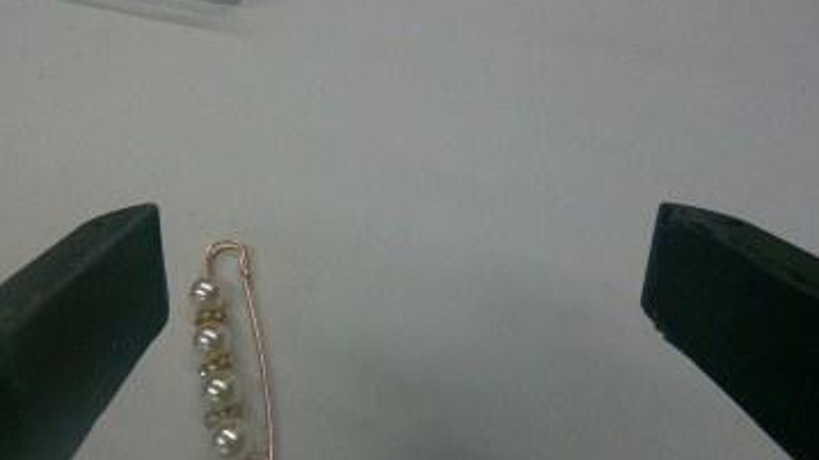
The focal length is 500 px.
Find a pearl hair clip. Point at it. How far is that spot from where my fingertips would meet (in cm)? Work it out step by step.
Where the fingertips would meet: at (395, 218), depth: about 11.2 cm
Pearl hair clip: at (229, 435), depth: about 13.3 cm
Forward = object depth - fingertip depth = 13.3 - 11.2 = 2.1 cm
Right of the fingertips: about -4.3 cm
Down from the fingertips: about 6.0 cm
Distance = sqrt(forward^2 + right^2 + down^2) = sqrt(2.1^2 + (-4.3)^2 + 6.0^2) = 7.7 cm
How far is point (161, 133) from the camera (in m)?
0.211
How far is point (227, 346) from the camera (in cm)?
15.0
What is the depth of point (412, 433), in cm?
13.2
